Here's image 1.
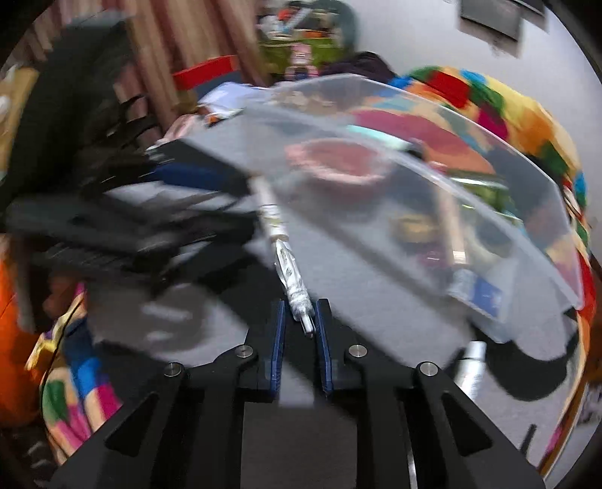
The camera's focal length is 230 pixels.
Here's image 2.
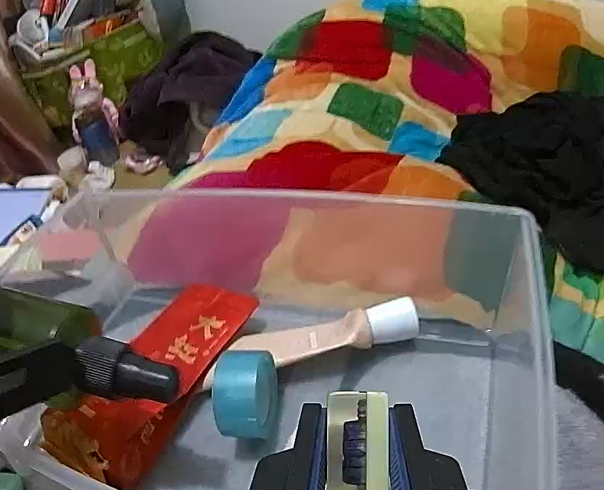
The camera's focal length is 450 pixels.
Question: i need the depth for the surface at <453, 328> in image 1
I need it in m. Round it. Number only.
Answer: 0.11

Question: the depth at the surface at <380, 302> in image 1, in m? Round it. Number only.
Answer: 0.13

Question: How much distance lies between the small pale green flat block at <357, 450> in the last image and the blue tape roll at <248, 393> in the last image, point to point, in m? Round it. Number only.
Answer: 0.07

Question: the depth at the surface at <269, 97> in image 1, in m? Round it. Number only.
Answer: 0.16

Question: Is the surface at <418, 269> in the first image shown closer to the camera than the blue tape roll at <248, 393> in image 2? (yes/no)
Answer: Yes

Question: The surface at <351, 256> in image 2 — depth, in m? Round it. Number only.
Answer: 0.22

